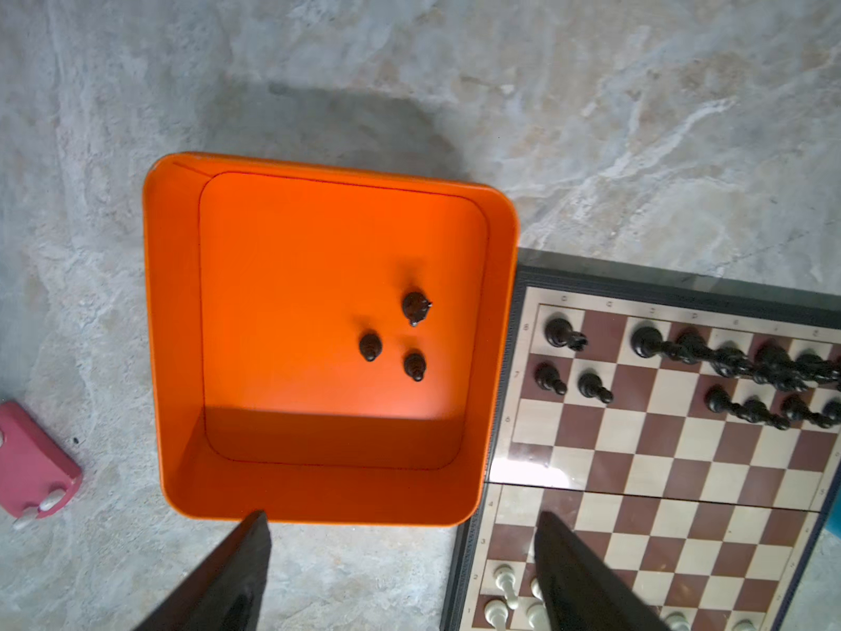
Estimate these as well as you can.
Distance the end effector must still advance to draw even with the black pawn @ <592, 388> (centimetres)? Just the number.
12.8
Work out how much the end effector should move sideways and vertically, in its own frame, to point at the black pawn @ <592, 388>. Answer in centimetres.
12.8 right; 5.2 down
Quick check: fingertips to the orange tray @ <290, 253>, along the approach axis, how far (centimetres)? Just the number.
16.2
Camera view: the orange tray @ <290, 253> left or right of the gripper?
left
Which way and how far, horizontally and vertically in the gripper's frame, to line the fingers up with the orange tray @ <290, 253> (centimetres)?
6.8 left; 2.4 up
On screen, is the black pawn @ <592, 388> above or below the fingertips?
above
